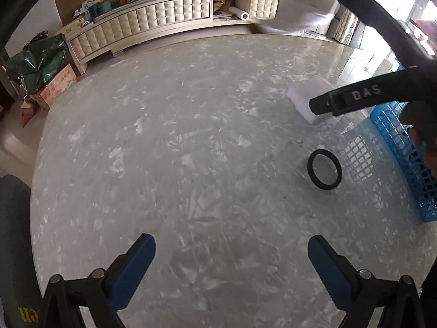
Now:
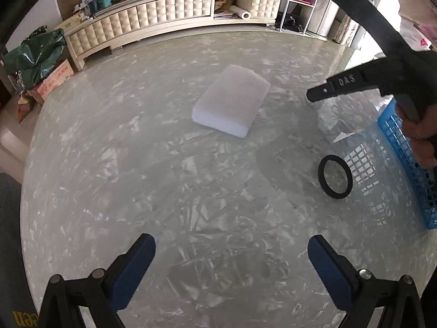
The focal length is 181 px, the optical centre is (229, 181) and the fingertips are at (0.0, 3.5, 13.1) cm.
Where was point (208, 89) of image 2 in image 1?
[206, 91]
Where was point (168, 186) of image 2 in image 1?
[169, 180]
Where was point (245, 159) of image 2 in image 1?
[239, 154]
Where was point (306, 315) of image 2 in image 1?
[298, 301]
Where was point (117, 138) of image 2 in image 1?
[123, 138]
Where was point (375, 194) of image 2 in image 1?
[366, 186]
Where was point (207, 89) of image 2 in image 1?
[205, 91]
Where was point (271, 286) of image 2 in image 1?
[263, 271]
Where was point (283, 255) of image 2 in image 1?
[274, 241]
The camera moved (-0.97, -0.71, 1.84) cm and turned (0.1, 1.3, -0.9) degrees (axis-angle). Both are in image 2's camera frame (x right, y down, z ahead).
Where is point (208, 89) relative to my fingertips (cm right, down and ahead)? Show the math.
Same point in image 1: (206, 91)
Lens distortion: too large to triangulate
Depth ≈ 21.3 cm
Right of the camera ≈ -2.7 cm
Down from the camera ≈ -12.0 cm
Offset = (right, down, depth) − fingertips = (-2.7, -12.0, 21.3) − (0.0, 3.5, 13.1) = (-2.7, -15.5, 8.2) cm
Would the fingertips close on that exact spot? no
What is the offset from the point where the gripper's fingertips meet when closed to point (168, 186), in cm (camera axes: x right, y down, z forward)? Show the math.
Same point in image 1: (169, 180)
Lens distortion: small
With the camera's turn undone = (169, 180) rotated by (-0.1, -1.3, 0.9) degrees = (164, 179)
Parallax in y = 179 − 186 = -7 px, too small to triangulate
Depth ≈ 16.4 cm
Right of the camera ≈ -5.7 cm
Down from the camera ≈ 0.4 cm
Offset = (right, down, depth) − fingertips = (-5.7, 0.4, 16.4) − (0.0, 3.5, 13.1) = (-5.7, -3.1, 3.3) cm
Would the fingertips close on that exact spot? no
